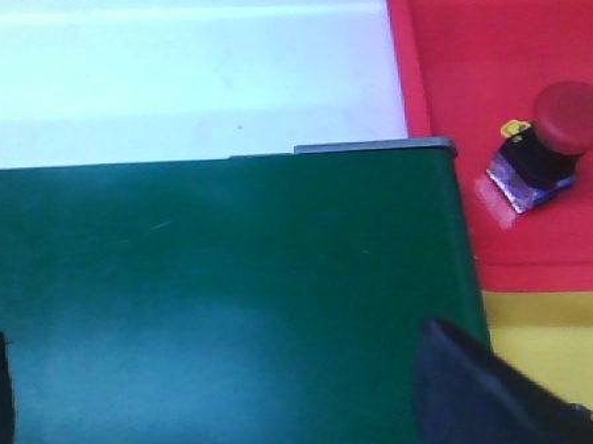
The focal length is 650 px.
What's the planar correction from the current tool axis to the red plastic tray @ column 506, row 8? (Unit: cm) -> The gripper should go 18.7 centimeters to the right and 3.6 centimeters up.
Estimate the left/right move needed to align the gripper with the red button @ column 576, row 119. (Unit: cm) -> From here, 17.0 centimeters to the right.
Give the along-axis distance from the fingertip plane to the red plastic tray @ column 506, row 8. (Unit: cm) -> The red plastic tray @ column 506, row 8: 34.2 centimeters.
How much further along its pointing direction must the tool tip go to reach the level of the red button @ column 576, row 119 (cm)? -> 20.6 centimeters ahead.
